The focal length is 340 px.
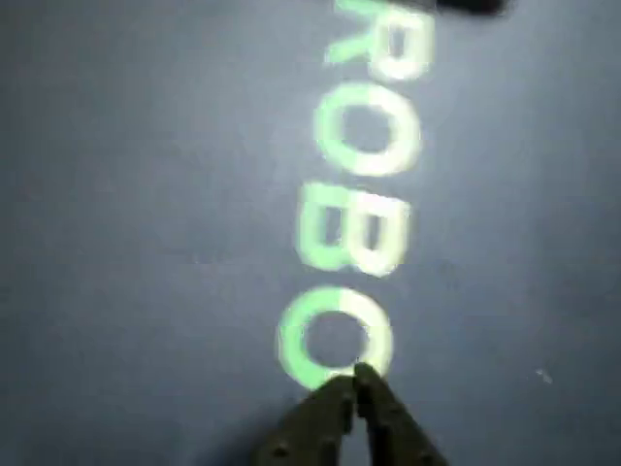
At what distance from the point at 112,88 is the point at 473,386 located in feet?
0.621

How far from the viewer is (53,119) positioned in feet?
0.389

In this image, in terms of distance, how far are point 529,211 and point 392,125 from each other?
7.6cm

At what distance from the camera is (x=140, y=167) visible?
4.86 inches

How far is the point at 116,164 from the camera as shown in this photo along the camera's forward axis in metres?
0.122

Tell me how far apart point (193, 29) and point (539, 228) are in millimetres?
170

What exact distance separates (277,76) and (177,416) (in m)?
0.136

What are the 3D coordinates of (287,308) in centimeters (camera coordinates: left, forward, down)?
(0.8, 13.5, 2.8)

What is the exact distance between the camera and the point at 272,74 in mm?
133

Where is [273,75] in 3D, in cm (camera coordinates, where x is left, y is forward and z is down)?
(1.4, 13.3, -6.4)

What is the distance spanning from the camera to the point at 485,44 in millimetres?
153

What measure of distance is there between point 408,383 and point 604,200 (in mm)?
132

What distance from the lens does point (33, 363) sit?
0.383 feet

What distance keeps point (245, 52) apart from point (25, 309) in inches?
4.82

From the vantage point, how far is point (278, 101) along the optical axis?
0.439 ft

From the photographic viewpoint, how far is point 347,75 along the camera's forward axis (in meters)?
0.140

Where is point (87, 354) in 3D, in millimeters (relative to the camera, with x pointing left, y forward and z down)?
(79, 120, 42)

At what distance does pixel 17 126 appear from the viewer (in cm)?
11.7
